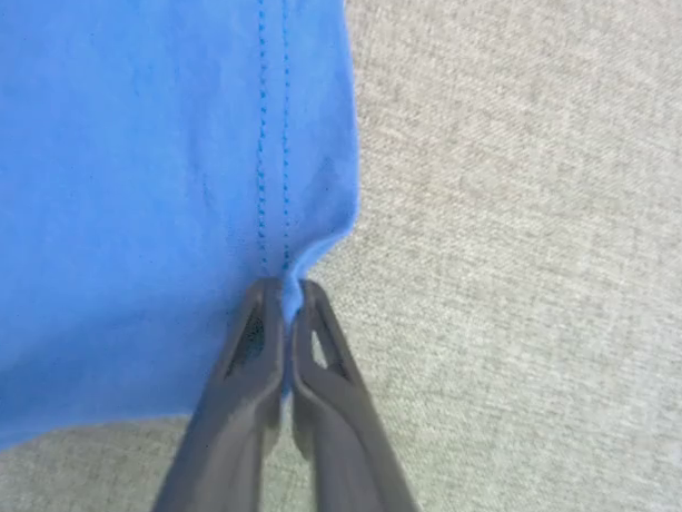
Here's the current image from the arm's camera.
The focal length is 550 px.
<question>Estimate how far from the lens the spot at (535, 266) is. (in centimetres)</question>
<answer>Around 12.5 centimetres</answer>
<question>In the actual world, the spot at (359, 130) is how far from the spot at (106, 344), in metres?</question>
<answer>Around 0.066 metres</answer>
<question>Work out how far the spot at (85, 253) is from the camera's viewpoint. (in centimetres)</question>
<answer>Around 9.5 centimetres</answer>
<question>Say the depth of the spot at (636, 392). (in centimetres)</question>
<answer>Around 13.1 centimetres</answer>
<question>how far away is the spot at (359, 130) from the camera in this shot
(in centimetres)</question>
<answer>Around 11.6 centimetres</answer>
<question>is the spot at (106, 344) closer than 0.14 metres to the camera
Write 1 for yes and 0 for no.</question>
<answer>1</answer>
